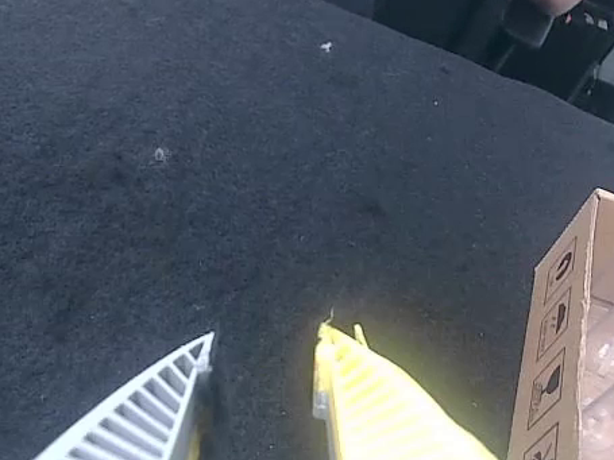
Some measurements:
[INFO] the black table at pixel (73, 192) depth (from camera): 0.271 m
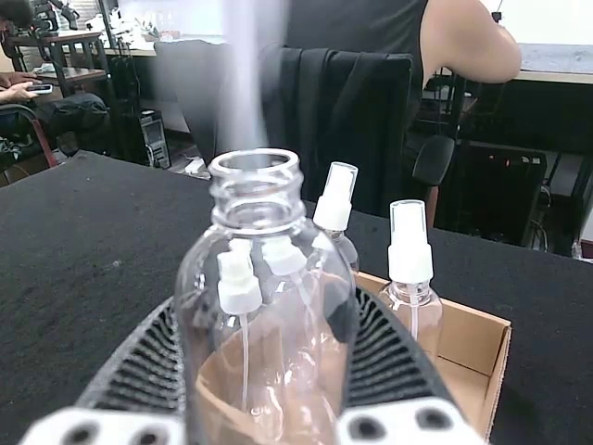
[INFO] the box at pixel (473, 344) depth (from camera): 0.328 m
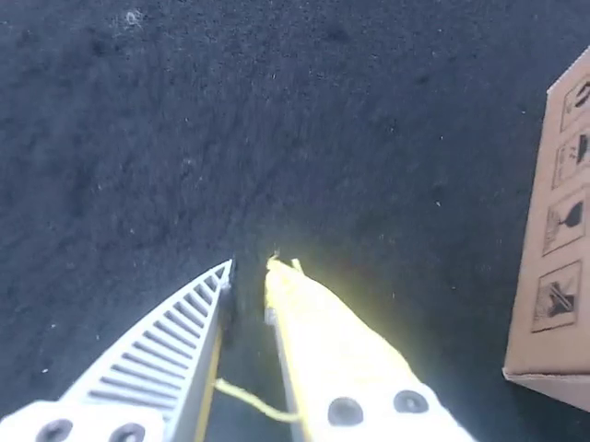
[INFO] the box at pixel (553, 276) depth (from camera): 0.148 m
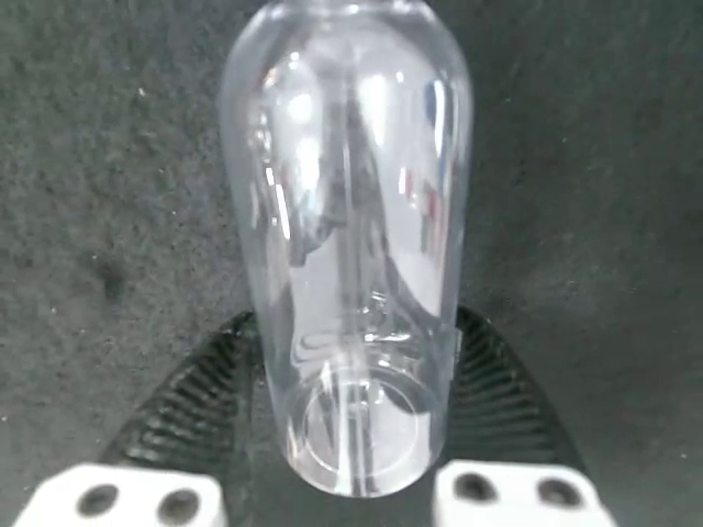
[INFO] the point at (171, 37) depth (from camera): 0.117 m
